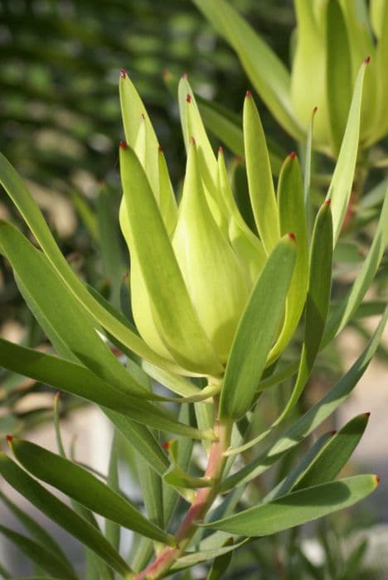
For the leaf with red tip at (162, 273) versus the point at (158, 489), closer to the camera is the leaf with red tip at (162, 273).
From the lens, the pale yellow-green flower bud at (185, 245) is about 380mm away.
The depth of the cone-shaped bud at (209, 263) is 377mm.
The nearer to the camera, of the point at (306, 68) and the point at (316, 328), is the point at (316, 328).
Measured point to point, the pale yellow-green flower bud at (185, 245) and the cone-shaped bud at (209, 263) are 9mm apart.
